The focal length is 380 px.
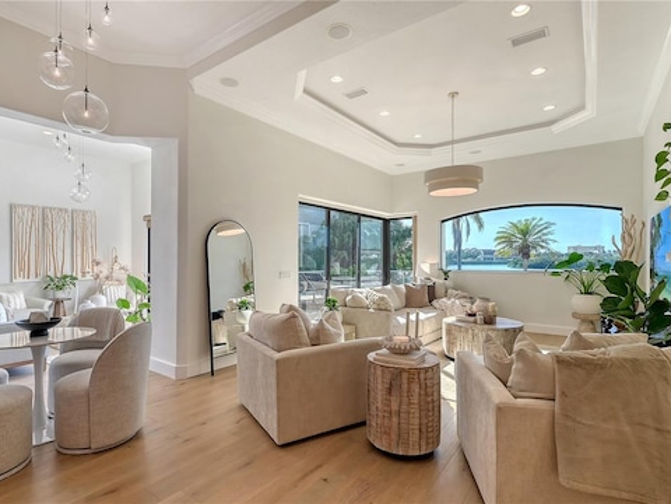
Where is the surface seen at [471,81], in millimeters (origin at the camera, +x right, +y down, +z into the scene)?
(1610, -2027, 4621)

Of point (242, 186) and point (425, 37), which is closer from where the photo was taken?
point (425, 37)

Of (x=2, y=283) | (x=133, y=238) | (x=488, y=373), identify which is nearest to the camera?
(x=488, y=373)

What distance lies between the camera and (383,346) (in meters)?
2.93

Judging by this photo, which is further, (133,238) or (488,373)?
(133,238)

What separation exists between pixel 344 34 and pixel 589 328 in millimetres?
5413

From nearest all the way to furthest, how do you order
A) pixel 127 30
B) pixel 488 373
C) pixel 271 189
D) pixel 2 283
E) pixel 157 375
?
pixel 488 373 < pixel 127 30 < pixel 157 375 < pixel 271 189 < pixel 2 283

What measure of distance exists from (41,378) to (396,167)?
6994mm

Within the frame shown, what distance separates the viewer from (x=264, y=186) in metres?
5.17

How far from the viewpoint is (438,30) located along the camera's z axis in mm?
3512

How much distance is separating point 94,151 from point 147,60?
4000 millimetres

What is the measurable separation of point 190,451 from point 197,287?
200 centimetres

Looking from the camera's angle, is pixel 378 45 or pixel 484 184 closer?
pixel 378 45

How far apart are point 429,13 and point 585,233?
18.6 feet

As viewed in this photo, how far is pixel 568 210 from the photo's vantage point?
7.10 m

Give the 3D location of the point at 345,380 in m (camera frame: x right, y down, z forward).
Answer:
(0.07, 1.00, 2.98)

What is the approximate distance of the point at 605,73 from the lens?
422 cm

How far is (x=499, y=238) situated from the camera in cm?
767

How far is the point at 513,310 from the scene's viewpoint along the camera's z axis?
24.2ft

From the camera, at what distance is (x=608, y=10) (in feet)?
10.4

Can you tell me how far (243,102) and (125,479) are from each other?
4.06 metres

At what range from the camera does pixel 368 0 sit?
2.80m

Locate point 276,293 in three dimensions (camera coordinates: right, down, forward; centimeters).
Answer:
(-87, 59, 540)
